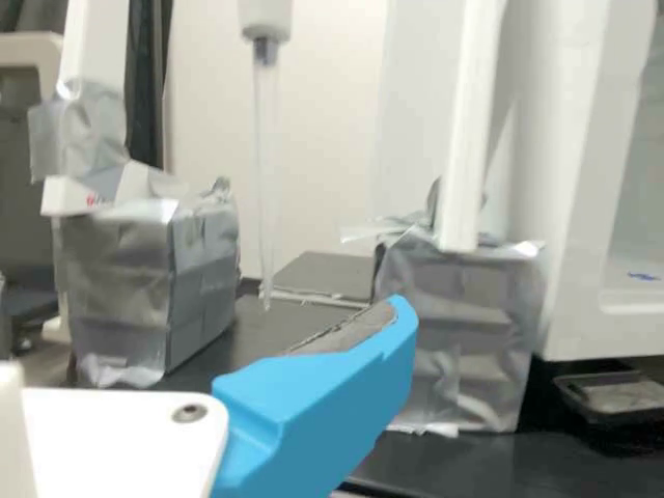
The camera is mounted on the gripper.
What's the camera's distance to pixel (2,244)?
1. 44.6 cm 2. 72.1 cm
1.
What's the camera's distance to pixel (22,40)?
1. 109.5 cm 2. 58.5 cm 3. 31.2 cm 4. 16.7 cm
3.
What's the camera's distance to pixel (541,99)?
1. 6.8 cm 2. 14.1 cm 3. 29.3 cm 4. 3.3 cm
3.
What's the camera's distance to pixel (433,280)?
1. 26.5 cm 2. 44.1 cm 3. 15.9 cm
1.
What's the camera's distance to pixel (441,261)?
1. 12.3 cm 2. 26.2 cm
2.
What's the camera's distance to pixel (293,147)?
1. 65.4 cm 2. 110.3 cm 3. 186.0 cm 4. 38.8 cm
2.
